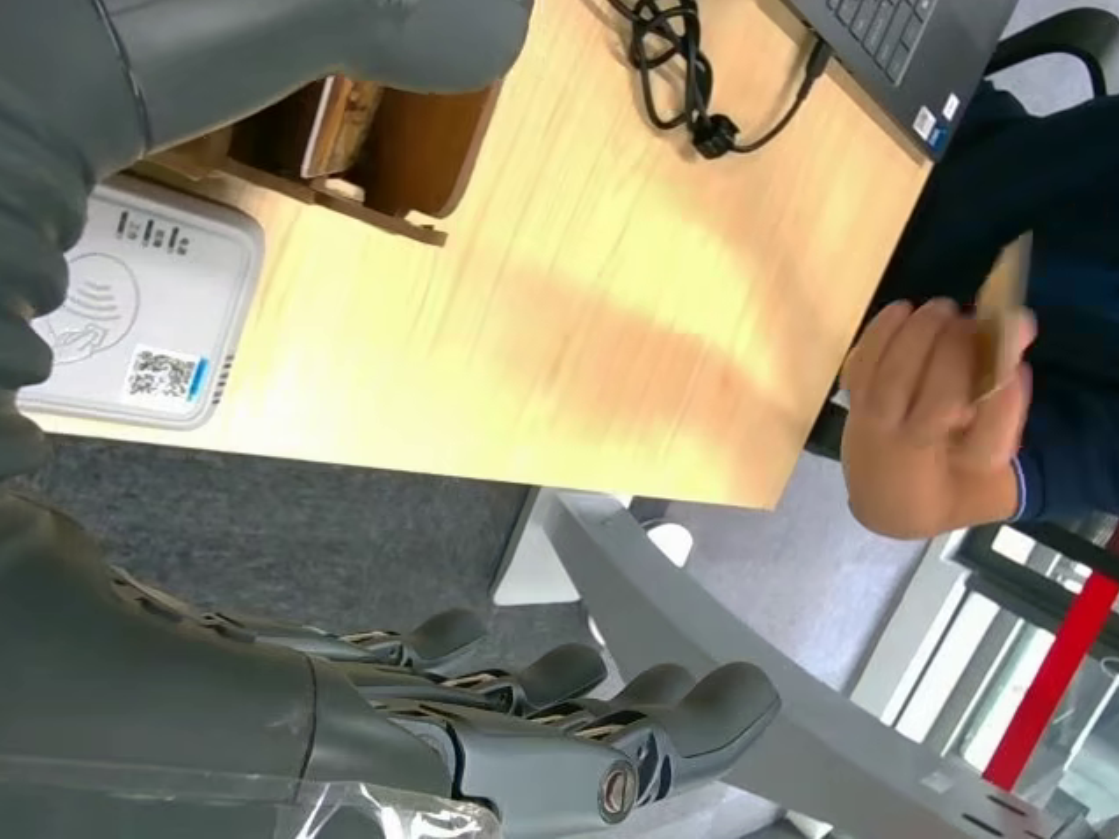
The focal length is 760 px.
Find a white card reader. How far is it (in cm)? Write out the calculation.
Location: (146, 304)
Edges: (110, 419), (179, 194)
Apparent size = sqrt((179 - 110)^2 + (419 - 194)^2) = 235 px
True size ≈ 8.5 cm
Distance from the camera = focal length * true size / apparent size = 760 * 8.5 / 235 = 27.5 cm
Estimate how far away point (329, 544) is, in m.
1.404
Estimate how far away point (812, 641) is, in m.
3.129
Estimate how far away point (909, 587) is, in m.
3.584
